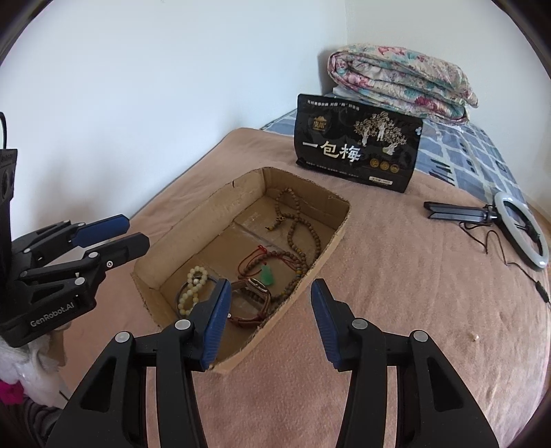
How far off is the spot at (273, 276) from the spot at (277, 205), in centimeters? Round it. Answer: 12 cm
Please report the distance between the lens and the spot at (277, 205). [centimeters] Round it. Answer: 34 cm
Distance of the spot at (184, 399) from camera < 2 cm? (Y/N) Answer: N
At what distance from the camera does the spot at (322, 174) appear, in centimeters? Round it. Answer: 41 cm
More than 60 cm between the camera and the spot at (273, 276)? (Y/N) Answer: N
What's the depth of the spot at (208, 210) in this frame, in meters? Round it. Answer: 0.30 m
